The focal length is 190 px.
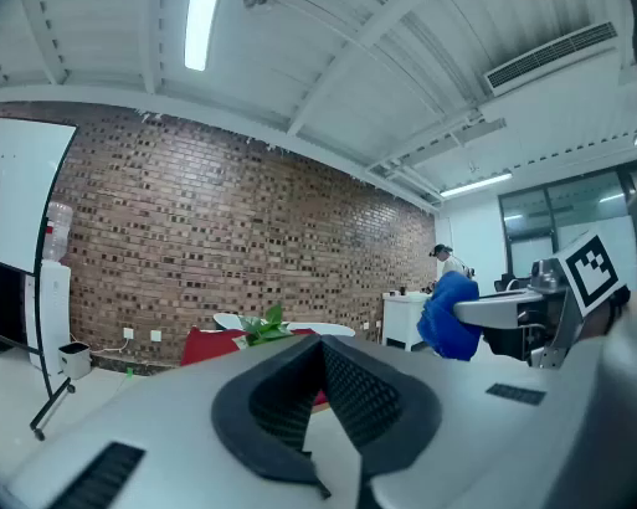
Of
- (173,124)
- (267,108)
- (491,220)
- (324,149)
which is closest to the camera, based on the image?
(173,124)

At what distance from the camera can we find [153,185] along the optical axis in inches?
61.19

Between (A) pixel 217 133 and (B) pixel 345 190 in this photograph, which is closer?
(A) pixel 217 133

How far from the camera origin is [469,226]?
145.13 inches

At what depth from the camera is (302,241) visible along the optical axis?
2403 mm

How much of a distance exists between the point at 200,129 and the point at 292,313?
8.287ft

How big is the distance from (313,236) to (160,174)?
6.431ft

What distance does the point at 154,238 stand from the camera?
5.104 feet

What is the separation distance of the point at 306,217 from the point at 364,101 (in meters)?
1.793

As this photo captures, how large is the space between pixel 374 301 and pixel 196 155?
3.210 metres

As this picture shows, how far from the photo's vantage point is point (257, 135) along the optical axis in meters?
2.198

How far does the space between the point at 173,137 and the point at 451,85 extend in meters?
3.444

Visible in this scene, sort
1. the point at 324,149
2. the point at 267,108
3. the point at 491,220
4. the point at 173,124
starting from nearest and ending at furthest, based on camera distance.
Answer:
1. the point at 173,124
2. the point at 267,108
3. the point at 324,149
4. the point at 491,220

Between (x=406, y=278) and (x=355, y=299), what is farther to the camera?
(x=406, y=278)

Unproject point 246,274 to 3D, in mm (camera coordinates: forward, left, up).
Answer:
(2015, 789, -231)

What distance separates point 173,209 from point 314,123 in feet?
7.455

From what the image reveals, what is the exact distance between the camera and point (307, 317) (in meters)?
2.354

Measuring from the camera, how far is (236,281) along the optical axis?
195.6 cm

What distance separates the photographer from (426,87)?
5.374ft

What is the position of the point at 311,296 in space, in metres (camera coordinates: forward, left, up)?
(2.405, 0.096, -0.533)

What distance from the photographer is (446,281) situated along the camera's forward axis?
0.260m

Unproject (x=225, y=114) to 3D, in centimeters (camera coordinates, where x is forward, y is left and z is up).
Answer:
(198.0, 125.0, 182.0)

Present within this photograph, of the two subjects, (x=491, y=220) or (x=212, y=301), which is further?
(x=491, y=220)
